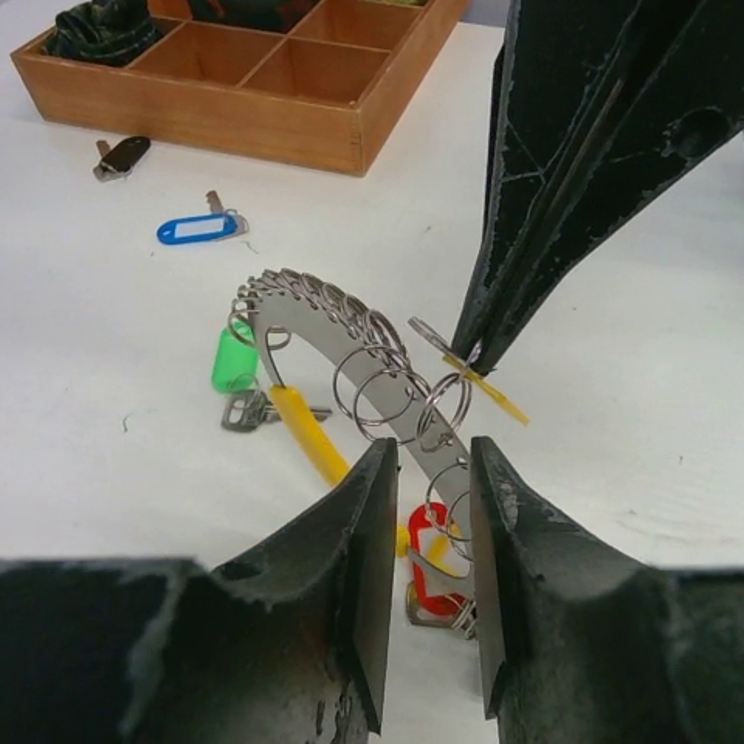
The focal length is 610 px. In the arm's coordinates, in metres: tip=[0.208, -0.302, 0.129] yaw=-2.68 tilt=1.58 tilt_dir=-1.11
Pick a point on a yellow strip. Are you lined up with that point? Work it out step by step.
Yellow strip: pixel (471, 375)
Going straight down, the gripper lands at: (439, 607)
Gap right in the image ~ 0.010 m
Gap up in the image ~ 0.018 m
Image right, in the arm's axes = (cos(yaw), sin(yaw)) = (cos(-2.68), sin(-2.68)) = (-0.895, -0.445)
Image up, in the arm's axes = (-sin(yaw), cos(yaw)) = (0.445, -0.895)
Move = gap right * image right + gap up * image up = 0.010 * (-0.895, -0.445) + 0.018 * (0.445, -0.895) = (-0.001, -0.021) m
New position = tip + move = (0.208, -0.302) + (-0.001, -0.021) = (0.207, -0.323) m
Distance to move = sqrt((-0.001)**2 + (-0.021)**2) = 0.021 m
Lined up (within 0.02 m)? 0.021 >= 0.02, so no
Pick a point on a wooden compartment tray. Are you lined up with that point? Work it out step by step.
Wooden compartment tray: pixel (320, 70)
Going straight down, the gripper lands at: (439, 607)
Gap right in the image ~ -0.090 m
Gap up in the image ~ 0.392 m
Image right, in the arm's axes = (cos(yaw), sin(yaw)) = (cos(-2.68), sin(-2.68)) = (-0.895, -0.445)
Image up, in the arm's axes = (-sin(yaw), cos(yaw)) = (0.445, -0.895)
Move = gap right * image right + gap up * image up = -0.090 * (-0.895, -0.445) + 0.392 * (0.445, -0.895) = (0.255, -0.311) m
New position = tip + move = (0.208, -0.302) + (0.255, -0.311) = (0.463, -0.613) m
Distance to move = sqrt(0.255**2 + (-0.311)**2) = 0.402 m
Lined up (within 0.02 m)? 0.402 >= 0.02, so no
